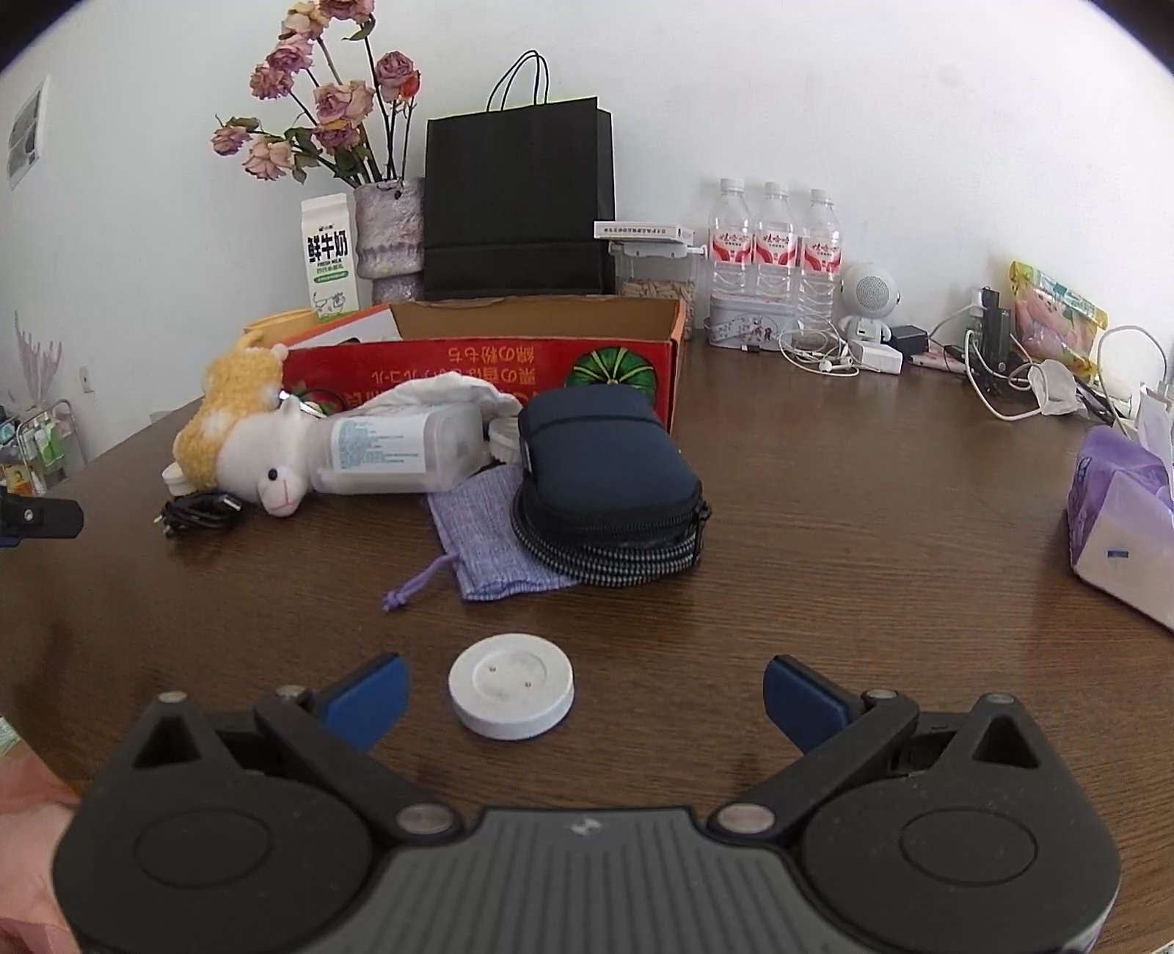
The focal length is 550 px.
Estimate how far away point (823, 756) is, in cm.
6.8
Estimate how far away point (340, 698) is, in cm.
9.4
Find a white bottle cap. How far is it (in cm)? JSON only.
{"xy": [511, 687], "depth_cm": 16.7}
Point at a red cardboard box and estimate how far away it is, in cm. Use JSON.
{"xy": [527, 346], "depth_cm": 32.7}
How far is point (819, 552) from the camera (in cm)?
24.6
